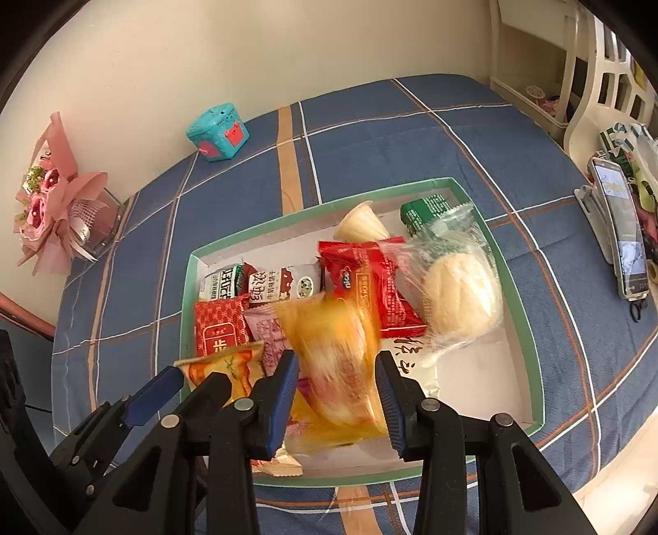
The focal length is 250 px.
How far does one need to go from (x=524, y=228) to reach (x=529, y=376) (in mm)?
149

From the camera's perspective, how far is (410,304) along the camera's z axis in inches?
6.44

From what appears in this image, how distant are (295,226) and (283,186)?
3.48 inches

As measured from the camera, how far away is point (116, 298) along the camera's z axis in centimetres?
32.0

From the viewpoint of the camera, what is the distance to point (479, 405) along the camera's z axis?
0.511ft

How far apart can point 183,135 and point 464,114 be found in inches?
21.29

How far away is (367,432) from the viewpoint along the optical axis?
12.8cm

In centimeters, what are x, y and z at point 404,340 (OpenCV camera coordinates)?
(5.0, 3.6, 17.1)

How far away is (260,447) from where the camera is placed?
62 millimetres

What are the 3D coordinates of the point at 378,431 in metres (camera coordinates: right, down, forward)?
(0.026, 0.080, 0.126)

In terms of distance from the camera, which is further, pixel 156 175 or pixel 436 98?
pixel 156 175

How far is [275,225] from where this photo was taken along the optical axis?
242 mm

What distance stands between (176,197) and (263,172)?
18.7 centimetres

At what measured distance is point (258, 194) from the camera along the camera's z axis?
11.98 inches

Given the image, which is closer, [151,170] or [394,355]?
[394,355]

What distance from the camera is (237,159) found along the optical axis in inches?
14.07

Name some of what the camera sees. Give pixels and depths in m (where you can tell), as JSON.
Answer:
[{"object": "yellow packet", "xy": [333, 354]}, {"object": "red wrapper", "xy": [370, 284], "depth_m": 0.160}]

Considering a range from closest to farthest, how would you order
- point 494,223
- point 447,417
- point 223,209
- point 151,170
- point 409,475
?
point 447,417
point 409,475
point 494,223
point 223,209
point 151,170
